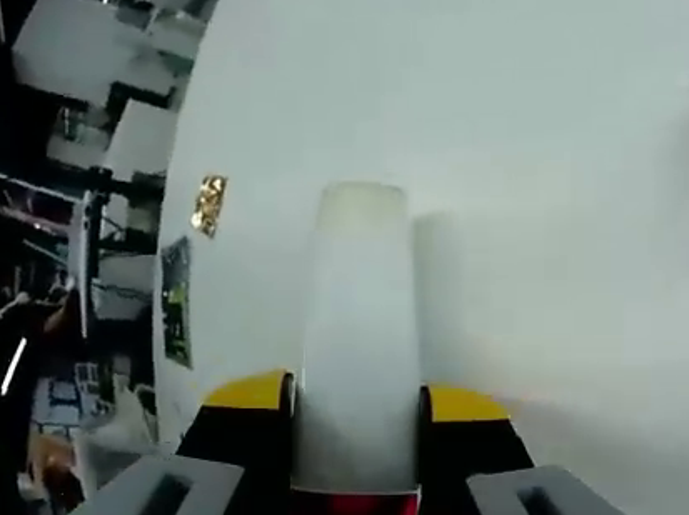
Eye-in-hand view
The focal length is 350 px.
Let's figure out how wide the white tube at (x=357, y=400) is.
The white tube at (x=357, y=400): about 3 cm.

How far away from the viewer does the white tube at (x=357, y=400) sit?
Looks like 9 cm.

